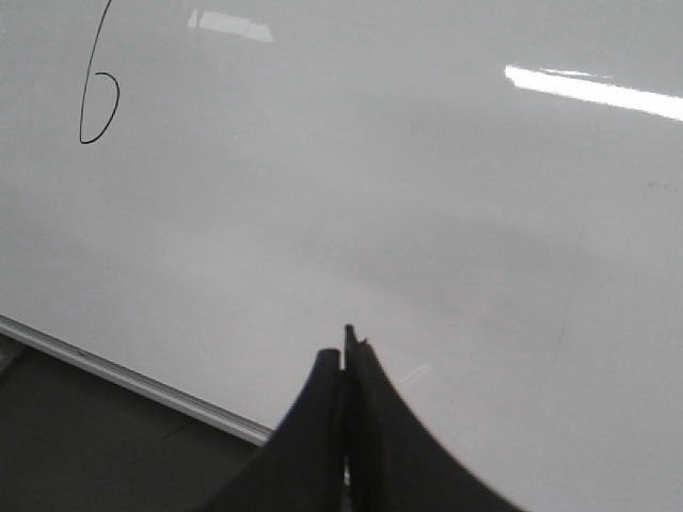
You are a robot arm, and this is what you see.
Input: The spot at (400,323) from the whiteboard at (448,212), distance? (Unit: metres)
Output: 0.082 metres
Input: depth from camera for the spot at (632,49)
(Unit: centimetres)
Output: 27.0 centimetres, roughly.
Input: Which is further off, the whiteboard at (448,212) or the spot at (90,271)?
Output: It would be the spot at (90,271).
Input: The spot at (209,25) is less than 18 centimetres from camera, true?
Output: no
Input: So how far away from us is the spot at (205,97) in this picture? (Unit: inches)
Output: Depth: 14.3 inches.
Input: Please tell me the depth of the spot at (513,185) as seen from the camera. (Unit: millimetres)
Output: That's 305 millimetres.
